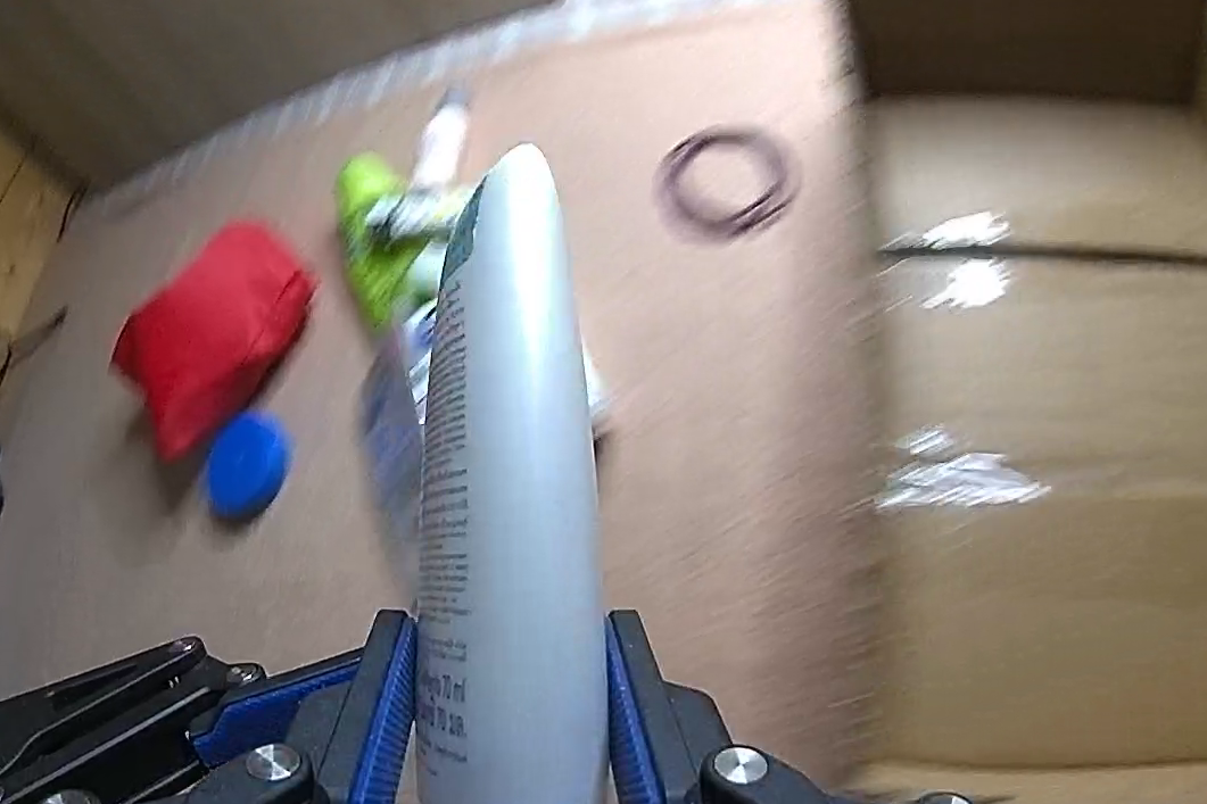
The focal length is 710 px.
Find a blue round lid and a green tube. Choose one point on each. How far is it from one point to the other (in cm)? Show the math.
Blue round lid: pixel (248, 463), depth ≈ 32.0 cm
Green tube: pixel (377, 229), depth ≈ 31.5 cm
Offset across the image ≈ 12.6 cm
Depth offset = 32.0 - 31.5 = 0.5 cm
Total distance = sqrt(offset across the image^2 + depth offset^2) = sqrt(12.6^2 + 0.5^2) = 12.6 cm
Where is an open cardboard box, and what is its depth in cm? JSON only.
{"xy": [1069, 457], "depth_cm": 16.0}
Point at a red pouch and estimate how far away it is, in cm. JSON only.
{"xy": [216, 333], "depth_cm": 33.0}
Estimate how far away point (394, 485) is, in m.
0.27
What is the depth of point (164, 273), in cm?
46.9
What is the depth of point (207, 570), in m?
0.33
